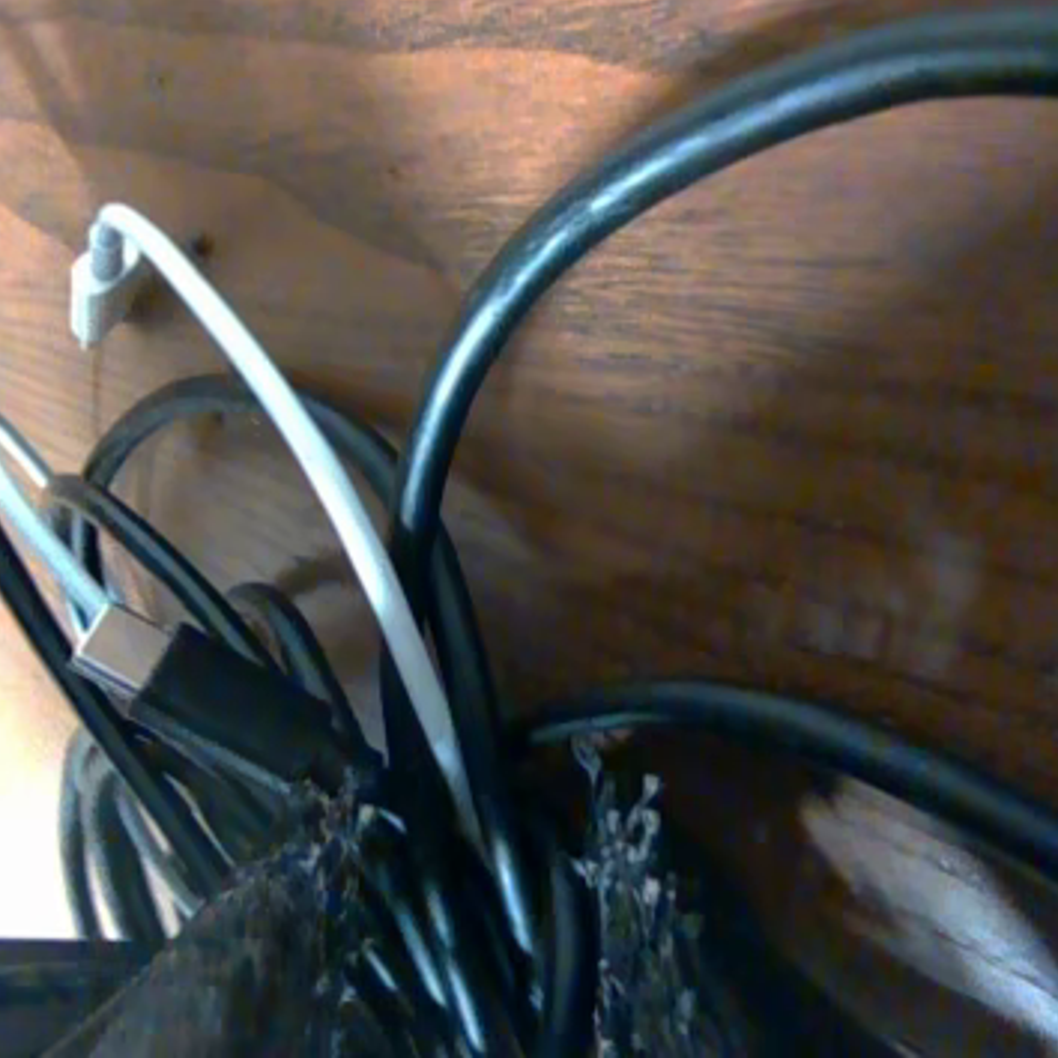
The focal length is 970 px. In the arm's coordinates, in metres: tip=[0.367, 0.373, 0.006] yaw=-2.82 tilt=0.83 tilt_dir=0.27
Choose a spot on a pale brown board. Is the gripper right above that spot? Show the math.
Pale brown board: at (942, 449)
Where the gripper would land: (490, 845)
Gap right in the picture ≈ 0.032 m
Gap up in the picture ≈ 0.048 m
Picture right, in the arm's axes = (cos(yaw), sin(yaw)) = (cos(-2.82), sin(-2.82)) = (-0.949, -0.316)
Picture up, in the arm's axes = (-sin(yaw), cos(yaw)) = (0.316, -0.949)
Move = gap right × picture right + gap up × picture up = 0.032 × (-0.949, -0.316) + 0.048 × (0.316, -0.949) = (-0.015, -0.056) m
Goal = tip + move = (0.367, 0.373) + (-0.015, -0.056) = (0.352, 0.317) m
Length of the move = √((-0.015)² + (-0.056)²) = 0.058 m
Lined up (within 0.02 m)? 0.058 ≥ 0.02, so no
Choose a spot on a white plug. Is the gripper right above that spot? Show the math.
White plug: at (112, 270)
Where the gripper would land: (490, 845)
Gap right in the picture ≈ -0.085 m
Gap up in the picture ≈ 0.047 m
Picture right, in the arm's axes = (cos(yaw), sin(yaw)) = (cos(-2.82), sin(-2.82)) = (-0.949, -0.316)
Picture up, in the arm's axes = (-sin(yaw), cos(yaw)) = (0.316, -0.949)
Move = gap right × picture right + gap up × picture up = -0.085 × (-0.949, -0.316) + 0.047 × (0.316, -0.949) = (0.096, -0.018) m
Goal = tip + move = (0.367, 0.373) + (0.096, -0.018) = (0.463, 0.355) m
Length of the move = √(0.096² + (-0.018)²) = 0.098 m
Lined up (within 0.02 m)? 0.098 ≥ 0.02, so no
